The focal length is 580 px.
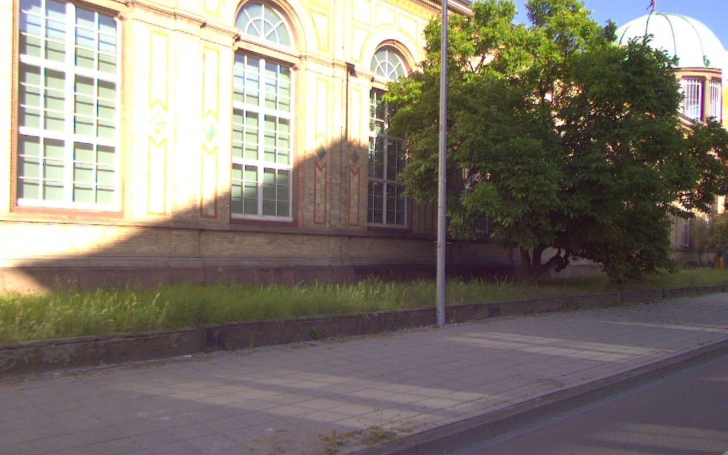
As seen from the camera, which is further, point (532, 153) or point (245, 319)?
point (532, 153)

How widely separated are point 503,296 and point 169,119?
844 centimetres

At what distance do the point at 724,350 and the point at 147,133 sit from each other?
11.8 m

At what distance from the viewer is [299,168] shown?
1614 cm

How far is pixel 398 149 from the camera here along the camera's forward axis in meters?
19.4

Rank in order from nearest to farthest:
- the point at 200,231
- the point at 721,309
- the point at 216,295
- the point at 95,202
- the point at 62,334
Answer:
the point at 62,334
the point at 216,295
the point at 95,202
the point at 200,231
the point at 721,309

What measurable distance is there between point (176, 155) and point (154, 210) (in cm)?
135

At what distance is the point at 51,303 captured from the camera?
7212 millimetres

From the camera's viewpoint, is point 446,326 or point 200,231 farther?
point 200,231

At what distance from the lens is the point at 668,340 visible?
1000 cm

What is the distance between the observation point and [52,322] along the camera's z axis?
6.32 metres

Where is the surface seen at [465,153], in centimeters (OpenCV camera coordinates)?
(226, -160, 1333)

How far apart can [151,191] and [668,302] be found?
558 inches

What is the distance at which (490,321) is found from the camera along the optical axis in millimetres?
11208

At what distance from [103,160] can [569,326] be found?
33.2 feet

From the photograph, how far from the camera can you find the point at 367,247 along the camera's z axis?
58.3 feet

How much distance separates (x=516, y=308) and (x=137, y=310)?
8259 mm

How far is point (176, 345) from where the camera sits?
275 inches

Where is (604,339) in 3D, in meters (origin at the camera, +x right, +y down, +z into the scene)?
(3.93, 1.78, 9.78)

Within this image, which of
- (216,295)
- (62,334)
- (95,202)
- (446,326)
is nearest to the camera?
(62,334)

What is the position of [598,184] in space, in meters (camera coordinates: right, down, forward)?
(5.46, -0.96, 14.09)

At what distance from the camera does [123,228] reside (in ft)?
40.6

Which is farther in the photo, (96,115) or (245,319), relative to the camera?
(96,115)
